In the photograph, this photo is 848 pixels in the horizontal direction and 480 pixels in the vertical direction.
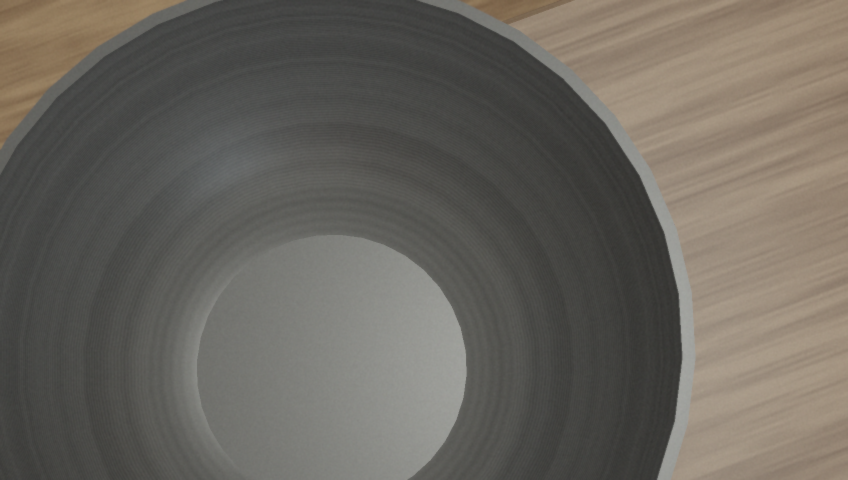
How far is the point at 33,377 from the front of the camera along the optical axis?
505 mm

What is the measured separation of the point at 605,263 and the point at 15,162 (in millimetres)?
147

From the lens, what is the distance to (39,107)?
0.482 m

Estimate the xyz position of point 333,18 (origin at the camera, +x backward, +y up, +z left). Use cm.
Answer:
(-50.1, 5.5, 2.2)

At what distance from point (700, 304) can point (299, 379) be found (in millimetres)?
108

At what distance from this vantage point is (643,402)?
1.609ft

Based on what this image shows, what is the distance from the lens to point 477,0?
1.455 m

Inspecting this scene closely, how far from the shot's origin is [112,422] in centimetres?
52.1

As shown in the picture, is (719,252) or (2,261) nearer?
(2,261)

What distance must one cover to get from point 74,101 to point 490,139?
0.106 meters

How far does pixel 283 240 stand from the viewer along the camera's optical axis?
53.9 centimetres

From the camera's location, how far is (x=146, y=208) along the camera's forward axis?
52.6cm

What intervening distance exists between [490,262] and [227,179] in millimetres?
72

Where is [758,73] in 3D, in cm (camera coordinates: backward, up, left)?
(-55.0, 4.5, -9.1)

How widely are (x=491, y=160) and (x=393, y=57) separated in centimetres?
3.7

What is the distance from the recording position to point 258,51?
510mm

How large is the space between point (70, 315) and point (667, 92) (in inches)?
6.68

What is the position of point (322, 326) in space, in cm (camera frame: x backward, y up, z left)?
(-53.5, -2.3, 2.7)

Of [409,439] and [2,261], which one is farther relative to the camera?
[409,439]

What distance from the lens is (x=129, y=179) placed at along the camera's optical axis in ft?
1.706
